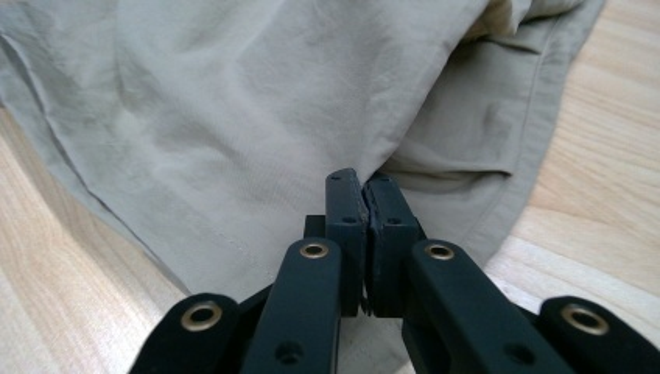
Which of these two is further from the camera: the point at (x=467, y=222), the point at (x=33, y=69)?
the point at (x=33, y=69)
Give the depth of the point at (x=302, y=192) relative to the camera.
around 13.1 cm
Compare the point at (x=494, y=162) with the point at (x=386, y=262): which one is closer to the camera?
the point at (x=386, y=262)
